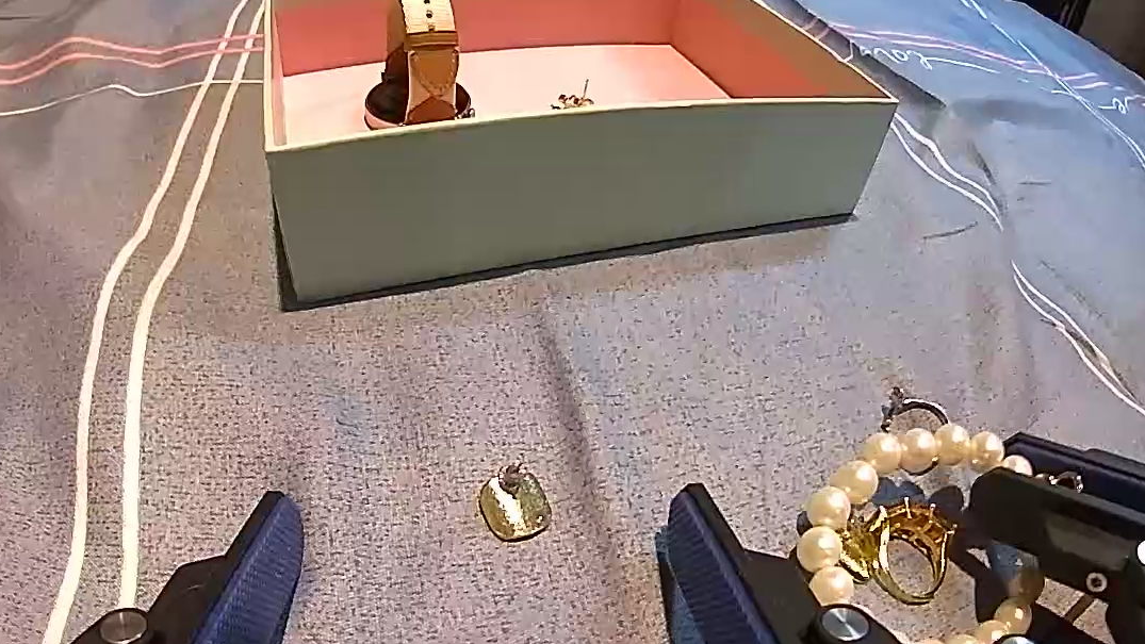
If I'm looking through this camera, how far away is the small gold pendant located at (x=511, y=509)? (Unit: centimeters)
roughly 13.0 centimeters
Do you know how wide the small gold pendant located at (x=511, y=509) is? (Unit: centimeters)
roughly 1.4 centimeters
